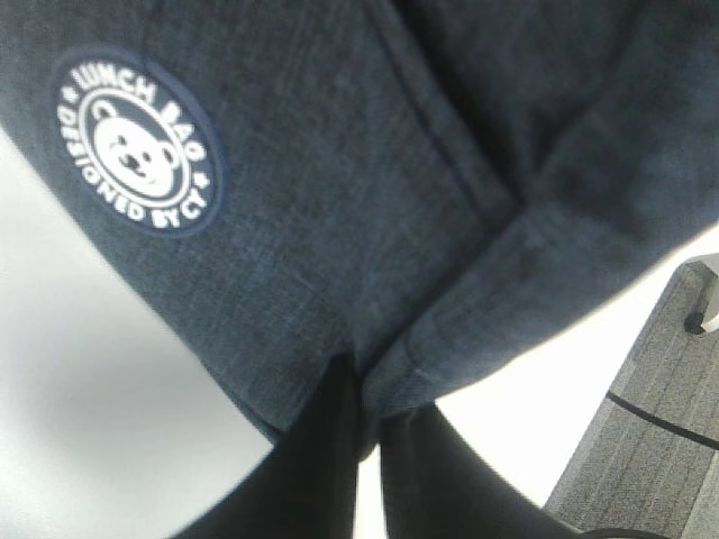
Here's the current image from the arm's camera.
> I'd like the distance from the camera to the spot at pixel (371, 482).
7.5 inches
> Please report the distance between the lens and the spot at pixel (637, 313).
10.6 inches
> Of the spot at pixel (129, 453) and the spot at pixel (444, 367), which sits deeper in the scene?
the spot at pixel (129, 453)
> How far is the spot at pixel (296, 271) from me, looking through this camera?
5.0 inches
